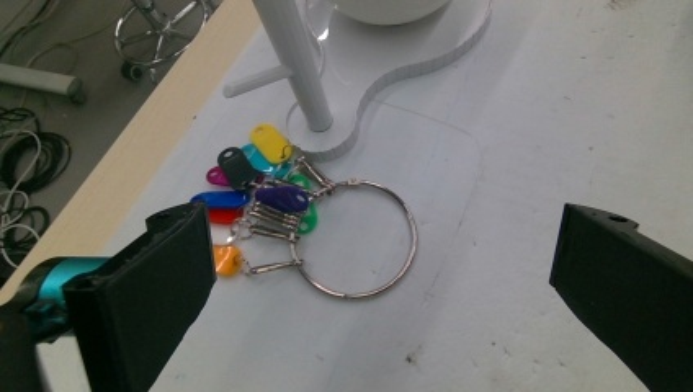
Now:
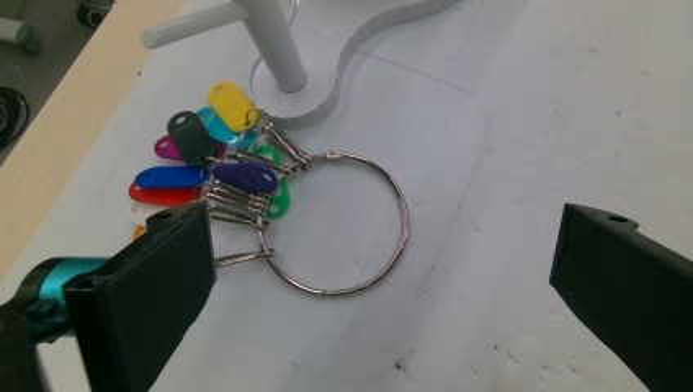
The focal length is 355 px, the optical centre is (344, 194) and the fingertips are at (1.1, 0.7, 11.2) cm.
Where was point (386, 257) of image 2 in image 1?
[398, 267]
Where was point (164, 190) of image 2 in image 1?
[212, 210]
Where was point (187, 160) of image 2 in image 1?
[233, 186]
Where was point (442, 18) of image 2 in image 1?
[442, 74]
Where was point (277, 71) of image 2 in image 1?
[309, 114]
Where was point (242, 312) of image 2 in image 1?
[276, 312]
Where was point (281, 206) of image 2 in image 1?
[310, 224]
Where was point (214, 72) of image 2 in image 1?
[256, 117]
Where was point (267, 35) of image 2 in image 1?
[304, 86]
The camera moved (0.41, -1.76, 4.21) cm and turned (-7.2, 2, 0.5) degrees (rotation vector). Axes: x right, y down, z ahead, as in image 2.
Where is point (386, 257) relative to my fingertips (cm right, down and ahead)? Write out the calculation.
Same point in image 1: (398, 267)
Lens distortion: small
Corrected for the turn = (398, 267) rotated by (7.2, -2, -0.5) degrees = (385, 221)
Disparity in y = 221 - 257 = -36 px
Pixels from centre = 221 - 194 = 27 px
Depth = (focal length × move down - pixels from centre × move ahead) / disparity = (355 × (-1.76) - 27 × 4.21) / (-36) = (-624.8 - 113.67) / (-36) = -738.47 / (-36) = 20.5 cm
Right of the camera = (x - centre x) × depth / focal length = (386 - 344) × 20.5 / 355 = 2.4 cm
Down from the camera = (y - centre y) × depth / focal length = (257 - 194) × 20.5 / 355 = 3.6 cm
From the fingertips = (right, down, depth) - fingertips = (2.4, 3.6, 20.5) - (1.1, 0.7, 11.2) = (1.3, 2.9, 9.3) cm
If I closed now, would that point be between the fingertips? no
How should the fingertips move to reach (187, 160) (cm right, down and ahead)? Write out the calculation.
Same point in image 1: (233, 186)
Lens distortion: small
Corrected for the turn = (233, 186) rotated by (7.2, -2, -0.5) degrees = (218, 142)
Disparity in x = 218 - 187 = 31 px
Pixels from centre = 218 - 344 = -126 px
Depth = (focal length × move right - pixels from centre × move ahead) / disparity = (355 × 0.41 - (-126) × 4.21) / 31 = (145.55 - (-530.46)) / 31 = 676.01 / 31 = 21.8 cm
Right of the camera = (x - centre x) × depth / focal length = (187 - 344) × 21.8 / 355 = -9.6 cm
Down from the camera = (y - centre y) × depth / focal length = (160 - 194) × 21.8 / 355 = -2.1 cm
From the fingertips = (right, down, depth) - fingertips = (-9.6, -2.1, 21.8) - (1.1, 0.7, 11.2) = (-10.7, -2.8, 10.6) cm
If I closed now, would that point be between the fingertips? no
